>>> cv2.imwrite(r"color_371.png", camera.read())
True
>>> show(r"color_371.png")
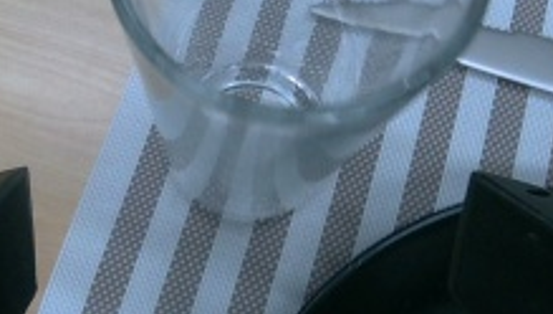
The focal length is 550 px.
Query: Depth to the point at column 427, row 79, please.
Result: 9.3 cm
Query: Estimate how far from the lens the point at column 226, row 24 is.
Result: 17.5 cm
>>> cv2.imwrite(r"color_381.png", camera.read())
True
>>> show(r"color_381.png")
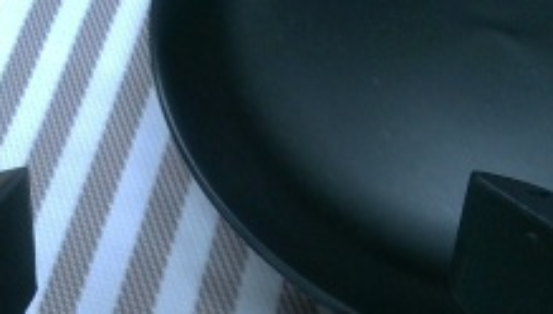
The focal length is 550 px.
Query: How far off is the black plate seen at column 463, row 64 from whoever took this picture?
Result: 18.6 cm
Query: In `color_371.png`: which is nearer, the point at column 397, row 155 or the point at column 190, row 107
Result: The point at column 190, row 107
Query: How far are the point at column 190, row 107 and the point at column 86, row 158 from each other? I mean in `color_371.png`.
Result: 11.0 cm
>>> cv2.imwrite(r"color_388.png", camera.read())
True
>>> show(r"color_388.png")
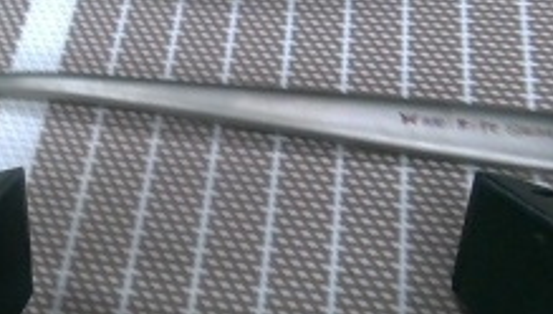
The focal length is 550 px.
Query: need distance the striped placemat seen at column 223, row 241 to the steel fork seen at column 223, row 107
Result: 2.7 cm
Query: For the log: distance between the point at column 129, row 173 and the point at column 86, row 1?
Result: 4.6 cm
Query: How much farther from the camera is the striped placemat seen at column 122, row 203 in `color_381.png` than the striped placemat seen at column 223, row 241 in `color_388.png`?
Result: 6.2 cm
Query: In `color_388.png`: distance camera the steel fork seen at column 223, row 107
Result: 11.3 cm
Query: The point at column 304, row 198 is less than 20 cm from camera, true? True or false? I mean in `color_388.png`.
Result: True
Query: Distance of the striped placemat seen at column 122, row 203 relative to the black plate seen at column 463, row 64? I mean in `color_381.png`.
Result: 11.7 cm
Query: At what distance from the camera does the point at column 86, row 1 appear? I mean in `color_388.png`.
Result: 12.7 cm
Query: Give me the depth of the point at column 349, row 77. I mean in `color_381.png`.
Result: 18.3 cm
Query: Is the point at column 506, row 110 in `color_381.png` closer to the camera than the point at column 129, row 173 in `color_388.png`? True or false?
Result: False
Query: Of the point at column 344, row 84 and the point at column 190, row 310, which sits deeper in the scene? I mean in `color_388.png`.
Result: The point at column 344, row 84
